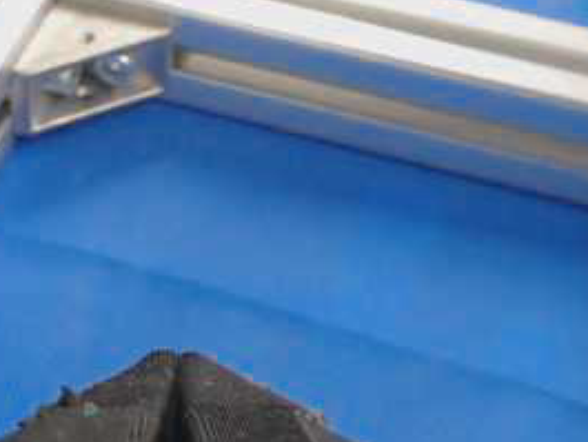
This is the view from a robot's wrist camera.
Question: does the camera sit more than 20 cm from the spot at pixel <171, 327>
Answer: Yes.

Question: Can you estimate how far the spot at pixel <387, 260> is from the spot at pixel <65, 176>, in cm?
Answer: Approx. 7.7 cm.

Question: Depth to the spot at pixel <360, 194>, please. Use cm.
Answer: Approx. 33.6 cm.

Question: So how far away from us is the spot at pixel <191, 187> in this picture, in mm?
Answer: Approx. 331 mm.

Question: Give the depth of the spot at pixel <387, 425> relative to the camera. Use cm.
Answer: Approx. 28.6 cm.

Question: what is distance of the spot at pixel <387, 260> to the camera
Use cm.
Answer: Approx. 32.0 cm.

